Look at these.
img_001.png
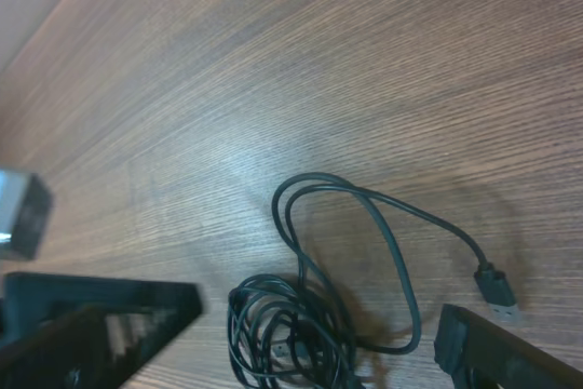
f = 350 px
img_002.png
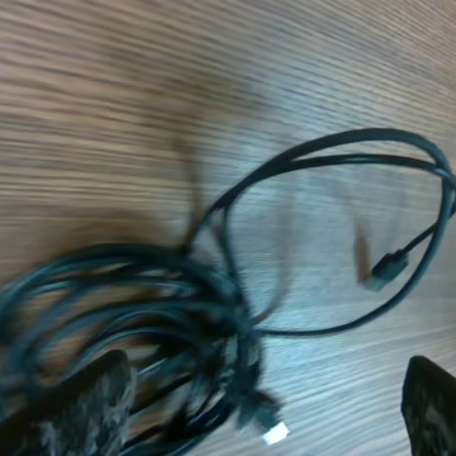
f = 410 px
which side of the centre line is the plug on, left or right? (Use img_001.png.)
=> Right.
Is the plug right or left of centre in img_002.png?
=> Right.
